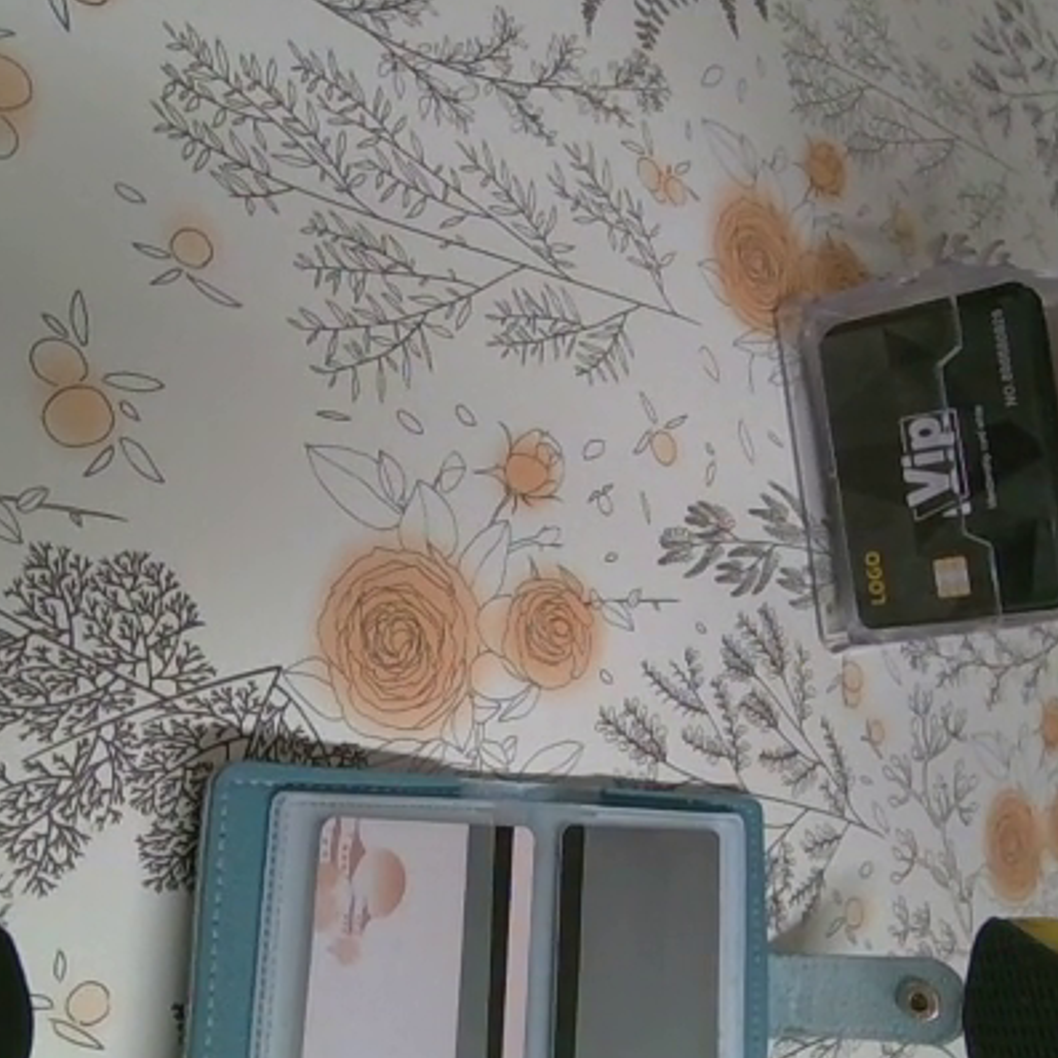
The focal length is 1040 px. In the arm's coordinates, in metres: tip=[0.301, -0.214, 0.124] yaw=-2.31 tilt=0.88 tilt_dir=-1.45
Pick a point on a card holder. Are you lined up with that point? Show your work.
Card holder: pixel (491, 1019)
Going straight down, the gripper lands at: (102, 881)
Gap right in the picture ≈ 0.076 m
Gap up in the picture ≈ -0.031 m
Picture right, in the arm's axes = (cos(yaw), sin(yaw)) = (cos(-2.31), sin(-2.31)) = (-0.674, -0.739)
Picture up, in the arm's axes = (-sin(yaw), cos(yaw)) = (0.739, -0.674)
Move = gap right × picture right + gap up × picture up = 0.076 × (-0.674, -0.739) + (-0.031) × (0.739, -0.674) = (-0.074, -0.035) m
Target = tip + move = (0.301, -0.214) + (-0.074, -0.035) = (0.227, -0.249) m
Distance to move = √((-0.074)² + (-0.035)²) = 0.082 m
Lined up (within 0.02 m)? 0.082 ≥ 0.02, so no
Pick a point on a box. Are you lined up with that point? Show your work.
Box: pixel (891, 614)
Going straight down, the gripper lands at: (102, 881)
Gap right in the picture ≈ 0.218 m
Gap up in the picture ≈ 0.062 m
Picture right, in the arm's axes = (cos(yaw), sin(yaw)) = (cos(-2.31), sin(-2.31)) = (-0.674, -0.739)
Picture up, in the arm's axes = (-sin(yaw), cos(yaw)) = (0.739, -0.674)
Move = gap right × picture right + gap up × picture up = 0.218 × (-0.674, -0.739) + 0.062 × (0.739, -0.674) = (-0.101, -0.203) m
Target = tip + move = (0.301, -0.214) + (-0.101, -0.203) = (0.200, -0.417) m
Distance to move = √((-0.101)² + (-0.203)²) = 0.227 m
Lined up (within 0.02 m)? 0.227 ≥ 0.02, so no
